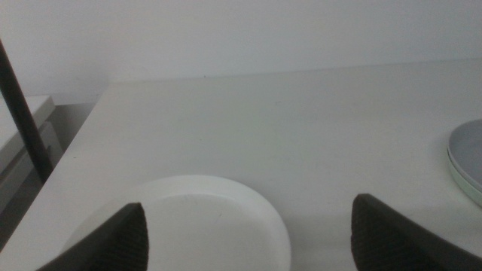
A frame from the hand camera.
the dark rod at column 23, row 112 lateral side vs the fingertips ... left
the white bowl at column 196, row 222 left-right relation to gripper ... left
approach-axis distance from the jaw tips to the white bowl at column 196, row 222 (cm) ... 16.4
